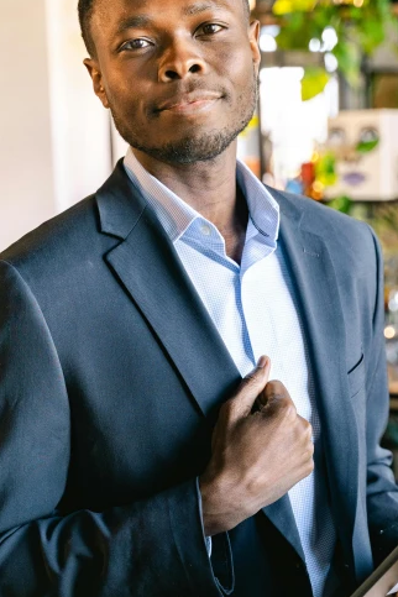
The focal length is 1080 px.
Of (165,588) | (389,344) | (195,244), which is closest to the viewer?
(165,588)

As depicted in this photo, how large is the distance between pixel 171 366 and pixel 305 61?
518 cm

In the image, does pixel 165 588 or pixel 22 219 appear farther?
pixel 22 219

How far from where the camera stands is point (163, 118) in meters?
1.26

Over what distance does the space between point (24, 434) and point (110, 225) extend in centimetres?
26

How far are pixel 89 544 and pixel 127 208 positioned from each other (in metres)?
0.39

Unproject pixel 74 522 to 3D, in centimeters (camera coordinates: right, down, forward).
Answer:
(-13, 24, 113)

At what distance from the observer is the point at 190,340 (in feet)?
3.90

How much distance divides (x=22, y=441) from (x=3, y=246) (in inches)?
141

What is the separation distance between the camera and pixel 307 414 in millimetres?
1295

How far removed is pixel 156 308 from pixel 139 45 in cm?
31

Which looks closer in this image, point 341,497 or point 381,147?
point 341,497

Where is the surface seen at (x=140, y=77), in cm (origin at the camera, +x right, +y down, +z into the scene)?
(-7, -25, 126)

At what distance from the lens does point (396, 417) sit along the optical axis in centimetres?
435

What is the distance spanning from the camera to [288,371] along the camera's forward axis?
129cm

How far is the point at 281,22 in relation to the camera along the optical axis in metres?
4.25

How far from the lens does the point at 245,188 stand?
1398 mm

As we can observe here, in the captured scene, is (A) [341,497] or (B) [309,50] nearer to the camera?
(A) [341,497]

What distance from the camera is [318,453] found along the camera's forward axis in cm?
129

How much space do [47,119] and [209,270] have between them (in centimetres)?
329

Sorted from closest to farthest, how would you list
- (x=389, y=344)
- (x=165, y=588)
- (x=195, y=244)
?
(x=165, y=588) < (x=195, y=244) < (x=389, y=344)

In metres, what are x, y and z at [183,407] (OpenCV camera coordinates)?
(-0.02, 0.12, 1.17)

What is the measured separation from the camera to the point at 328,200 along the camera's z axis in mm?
4238
